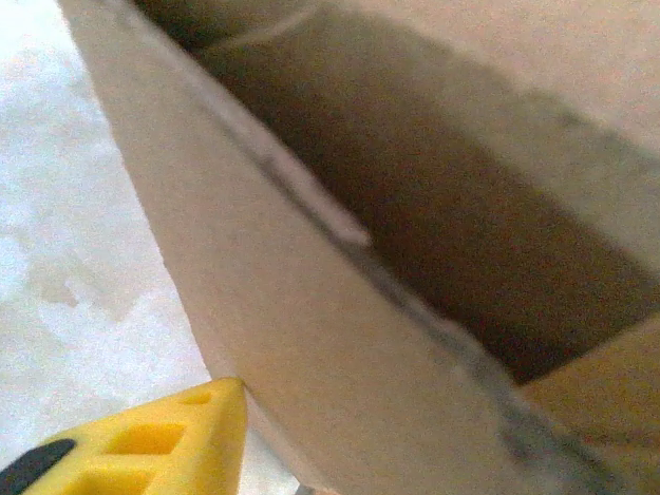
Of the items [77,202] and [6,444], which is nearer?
[6,444]

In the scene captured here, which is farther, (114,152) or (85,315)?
(114,152)

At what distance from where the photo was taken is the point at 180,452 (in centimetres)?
6.1

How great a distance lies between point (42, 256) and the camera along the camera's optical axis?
6.29 inches

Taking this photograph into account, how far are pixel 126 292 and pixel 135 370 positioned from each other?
0.102 ft

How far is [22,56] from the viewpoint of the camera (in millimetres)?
194

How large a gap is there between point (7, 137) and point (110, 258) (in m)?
0.073

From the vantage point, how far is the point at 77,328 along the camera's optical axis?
153mm

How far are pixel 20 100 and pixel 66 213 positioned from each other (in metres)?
0.063

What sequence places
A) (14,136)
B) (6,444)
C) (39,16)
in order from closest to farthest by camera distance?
(6,444)
(14,136)
(39,16)

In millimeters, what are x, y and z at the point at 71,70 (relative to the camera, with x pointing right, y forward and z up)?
(-126, 197, 86)

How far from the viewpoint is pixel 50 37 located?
0.662ft

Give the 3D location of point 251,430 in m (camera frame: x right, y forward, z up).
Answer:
(-0.029, 0.154, -0.069)

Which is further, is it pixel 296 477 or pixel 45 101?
pixel 45 101

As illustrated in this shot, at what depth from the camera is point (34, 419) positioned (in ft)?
0.453

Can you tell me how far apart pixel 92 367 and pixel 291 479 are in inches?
3.32

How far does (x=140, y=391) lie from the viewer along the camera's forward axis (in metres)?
0.150

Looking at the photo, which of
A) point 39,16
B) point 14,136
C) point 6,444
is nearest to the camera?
point 6,444

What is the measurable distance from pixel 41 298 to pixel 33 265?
0.014 metres

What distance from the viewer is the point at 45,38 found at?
20.1 cm

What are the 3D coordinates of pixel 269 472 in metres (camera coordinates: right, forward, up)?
(-0.022, 0.151, -0.083)

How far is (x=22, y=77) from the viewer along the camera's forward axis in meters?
0.189

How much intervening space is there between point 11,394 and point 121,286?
0.050 m
